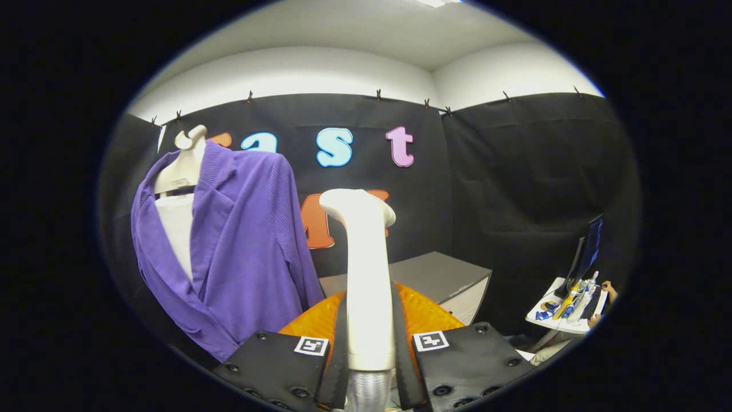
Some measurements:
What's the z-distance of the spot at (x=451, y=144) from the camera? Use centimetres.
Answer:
roughly 122.3 centimetres
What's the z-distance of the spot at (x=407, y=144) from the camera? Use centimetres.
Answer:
roughly 110.6 centimetres
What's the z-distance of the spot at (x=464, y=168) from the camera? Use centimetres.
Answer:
roughly 117.8 centimetres
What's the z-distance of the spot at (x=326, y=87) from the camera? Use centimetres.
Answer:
roughly 115.8 centimetres
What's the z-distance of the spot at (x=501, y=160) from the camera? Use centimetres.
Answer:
roughly 94.0 centimetres
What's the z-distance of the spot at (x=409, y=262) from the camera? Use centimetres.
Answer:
roughly 72.2 centimetres
